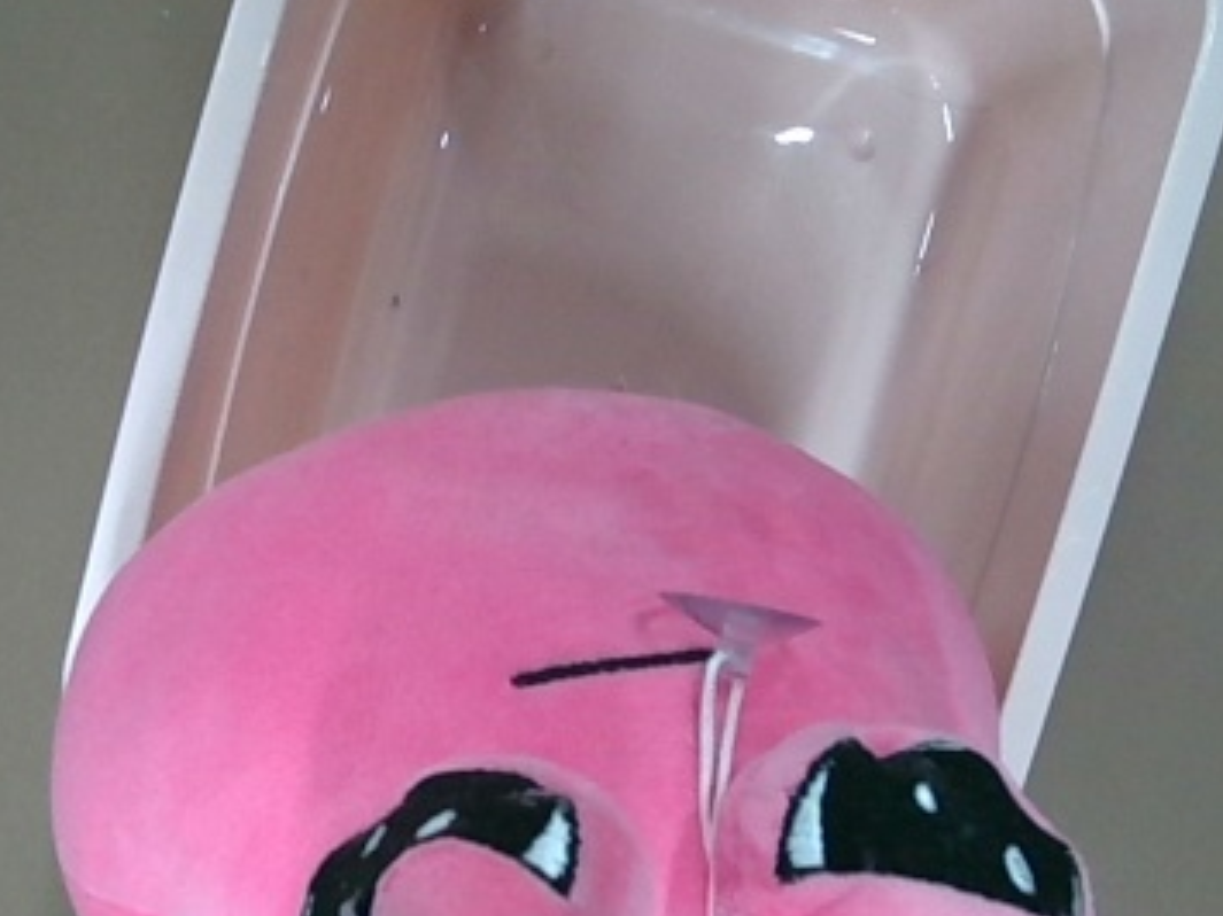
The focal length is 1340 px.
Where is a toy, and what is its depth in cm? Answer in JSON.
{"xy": [515, 697], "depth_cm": 19.2}
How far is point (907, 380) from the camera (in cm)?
45.5
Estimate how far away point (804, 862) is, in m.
0.163
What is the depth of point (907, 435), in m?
0.451
